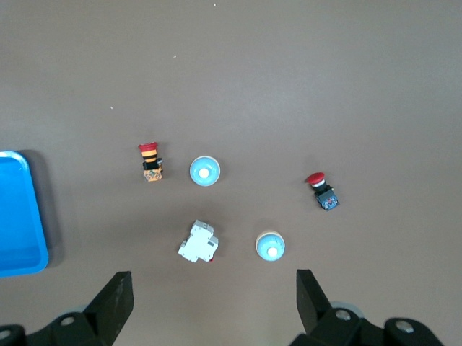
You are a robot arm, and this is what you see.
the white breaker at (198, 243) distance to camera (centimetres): 58.7
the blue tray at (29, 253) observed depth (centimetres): 61.1
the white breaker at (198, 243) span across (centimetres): 6.4
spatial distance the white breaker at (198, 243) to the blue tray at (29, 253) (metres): 0.380
